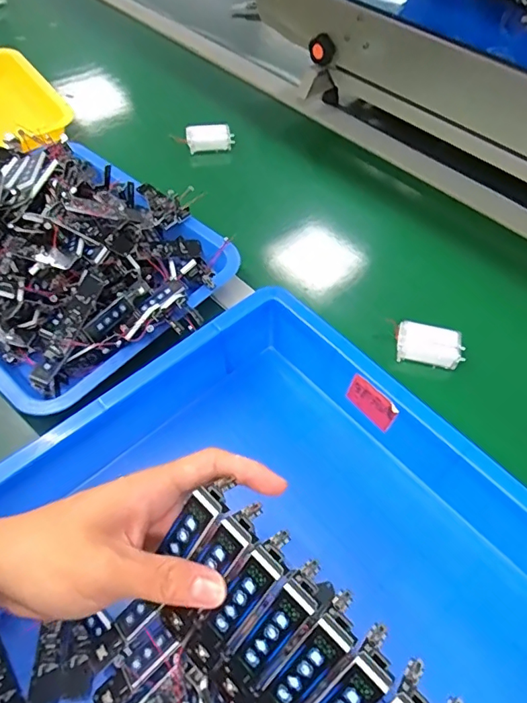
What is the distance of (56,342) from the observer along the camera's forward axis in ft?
1.45

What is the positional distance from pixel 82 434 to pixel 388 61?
0.65 metres

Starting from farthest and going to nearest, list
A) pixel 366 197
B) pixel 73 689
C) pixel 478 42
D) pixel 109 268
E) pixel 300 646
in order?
pixel 366 197 > pixel 478 42 > pixel 109 268 > pixel 73 689 > pixel 300 646

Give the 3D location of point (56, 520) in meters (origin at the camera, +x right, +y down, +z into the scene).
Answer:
(-0.100, 0.082, 0.242)

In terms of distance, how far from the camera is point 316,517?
16.87 inches

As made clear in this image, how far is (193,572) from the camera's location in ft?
0.79

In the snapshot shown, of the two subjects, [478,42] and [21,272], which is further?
[478,42]

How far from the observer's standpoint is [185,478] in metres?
0.26

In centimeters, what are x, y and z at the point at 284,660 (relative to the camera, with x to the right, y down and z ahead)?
(1.0, 14.1, 22.7)

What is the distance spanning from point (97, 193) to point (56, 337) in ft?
0.56

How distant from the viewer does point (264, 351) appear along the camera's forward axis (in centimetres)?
48.2

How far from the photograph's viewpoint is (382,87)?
731mm

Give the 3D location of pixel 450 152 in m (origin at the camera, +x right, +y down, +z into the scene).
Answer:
(0.317, -0.338, 0.844)

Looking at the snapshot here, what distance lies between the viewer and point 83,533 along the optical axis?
0.23 meters

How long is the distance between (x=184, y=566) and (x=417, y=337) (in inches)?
13.12

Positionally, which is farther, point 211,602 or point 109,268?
point 109,268

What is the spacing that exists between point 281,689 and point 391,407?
8.36 inches

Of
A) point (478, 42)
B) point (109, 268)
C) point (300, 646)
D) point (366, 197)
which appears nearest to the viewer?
point (300, 646)

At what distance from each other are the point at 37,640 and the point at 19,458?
12.6 centimetres

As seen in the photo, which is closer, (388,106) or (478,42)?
(478,42)

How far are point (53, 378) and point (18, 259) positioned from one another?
0.375ft

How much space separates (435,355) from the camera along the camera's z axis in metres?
0.48

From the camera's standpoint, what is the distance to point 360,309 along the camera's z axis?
1019 mm
